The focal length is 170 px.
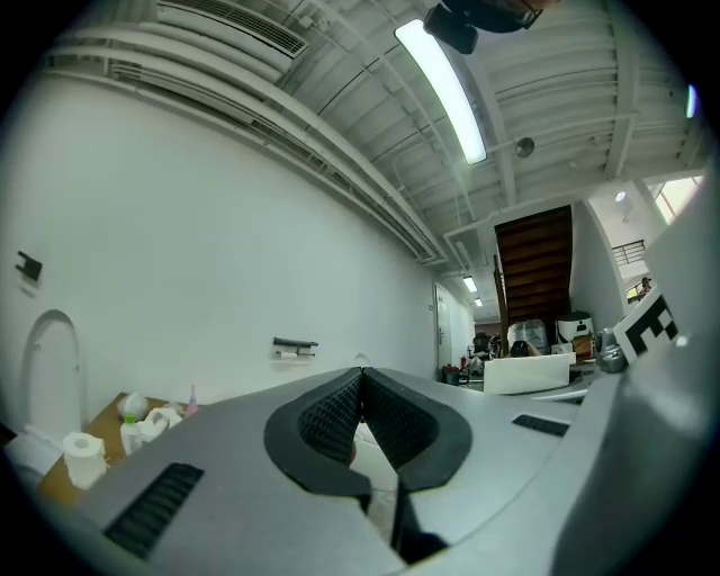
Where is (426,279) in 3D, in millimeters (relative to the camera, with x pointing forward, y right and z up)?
(3152, 1324, 137)

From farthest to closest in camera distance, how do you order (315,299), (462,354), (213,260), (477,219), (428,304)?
(462,354), (428,304), (477,219), (315,299), (213,260)

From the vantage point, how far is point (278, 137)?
115.8 cm

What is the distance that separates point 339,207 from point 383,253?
81.0cm

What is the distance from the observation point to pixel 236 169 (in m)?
0.97

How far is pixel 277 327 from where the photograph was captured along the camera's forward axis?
3.447 ft

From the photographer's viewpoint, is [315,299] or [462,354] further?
[462,354]

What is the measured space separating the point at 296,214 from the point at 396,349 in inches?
72.70

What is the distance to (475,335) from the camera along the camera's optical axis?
5.23 metres

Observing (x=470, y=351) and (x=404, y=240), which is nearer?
(x=404, y=240)

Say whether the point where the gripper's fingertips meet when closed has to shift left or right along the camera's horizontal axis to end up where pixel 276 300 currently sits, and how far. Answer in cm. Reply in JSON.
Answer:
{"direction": "left", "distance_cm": 56.3}

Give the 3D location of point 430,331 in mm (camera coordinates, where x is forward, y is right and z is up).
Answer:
(2877, 1294, -809)

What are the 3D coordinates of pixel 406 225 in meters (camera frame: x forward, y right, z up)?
(2.070, 0.619, 0.787)

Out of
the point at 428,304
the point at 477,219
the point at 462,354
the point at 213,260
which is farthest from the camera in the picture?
the point at 462,354

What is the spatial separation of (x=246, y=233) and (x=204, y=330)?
0.67 m

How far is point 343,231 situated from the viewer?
169.9cm

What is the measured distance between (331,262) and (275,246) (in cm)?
51.6

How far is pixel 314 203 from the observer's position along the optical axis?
1.48 metres

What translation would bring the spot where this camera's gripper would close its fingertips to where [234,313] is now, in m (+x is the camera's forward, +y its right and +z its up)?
(0.757, -0.739, -0.105)

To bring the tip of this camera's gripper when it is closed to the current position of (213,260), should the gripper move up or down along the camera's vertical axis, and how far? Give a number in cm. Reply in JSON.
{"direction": "up", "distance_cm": 20.8}

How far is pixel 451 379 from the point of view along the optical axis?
2516 millimetres

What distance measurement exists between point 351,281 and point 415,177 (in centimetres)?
145.9

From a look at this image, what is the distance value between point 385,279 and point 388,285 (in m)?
0.09

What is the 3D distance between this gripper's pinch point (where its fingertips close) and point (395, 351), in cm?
206.7

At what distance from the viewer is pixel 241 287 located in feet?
3.03

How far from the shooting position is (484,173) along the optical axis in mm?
1517
